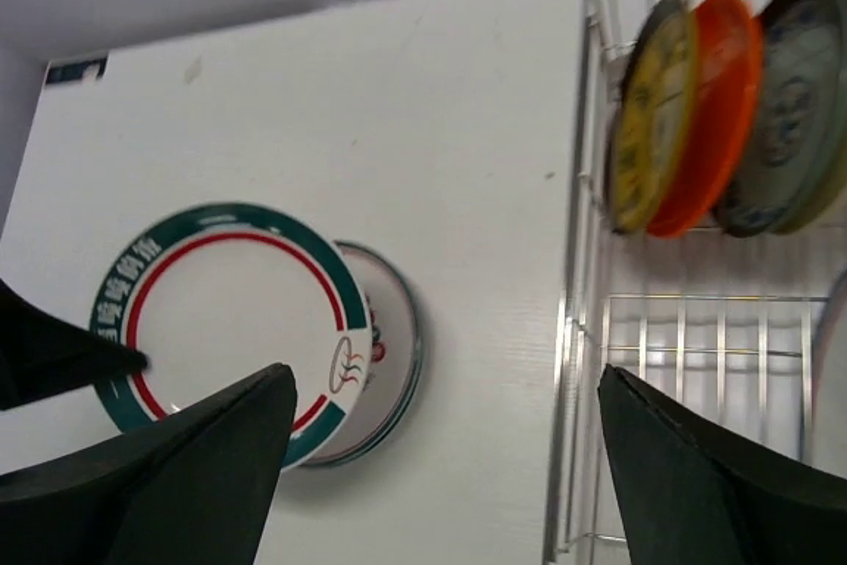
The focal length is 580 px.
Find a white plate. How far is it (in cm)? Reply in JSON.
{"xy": [384, 403], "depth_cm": 47.6}
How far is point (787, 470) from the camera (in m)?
0.083
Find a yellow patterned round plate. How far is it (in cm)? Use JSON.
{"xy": [658, 90], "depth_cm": 37.5}
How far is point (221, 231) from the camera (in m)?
0.423
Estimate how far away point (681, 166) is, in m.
0.341
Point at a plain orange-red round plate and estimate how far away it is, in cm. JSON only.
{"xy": [730, 31], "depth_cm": 32.0}
